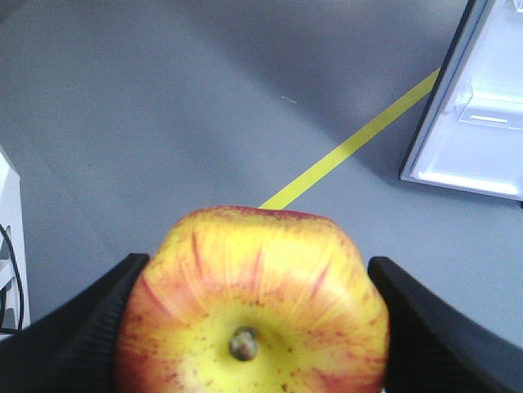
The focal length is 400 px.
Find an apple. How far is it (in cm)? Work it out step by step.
Position in the image: (253, 300)
Endpoints: (127, 299), (382, 299)
Size in pixels = 382 - 127 = 255 px
Actual size ~ 6.1 cm
Distance = focal length * actual size / size in pixels = 400 * 6.1 / 255 = 9.6 cm
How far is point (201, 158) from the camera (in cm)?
139.5
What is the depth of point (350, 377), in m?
0.09
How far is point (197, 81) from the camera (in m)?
1.61
